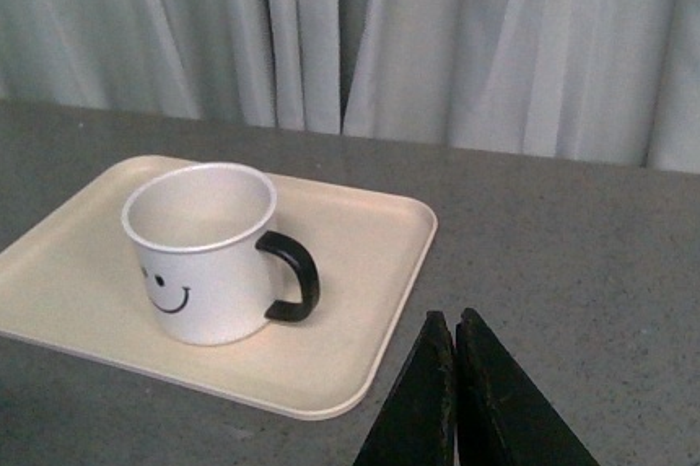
Prompt: Estimate the distance from the camera to the mug. Report lengths in cm. Round it. Digits only.
Response: 36

Prompt: Could you tell me how long the mug is in the real world in cm? Round it. Digits only.
Response: 12

Prompt: Jaw opening for the mug in cm? Round it. Digits only.
Response: 8

Prompt: Camera distance of the plate in cm? Round it. Digits only.
Response: 48

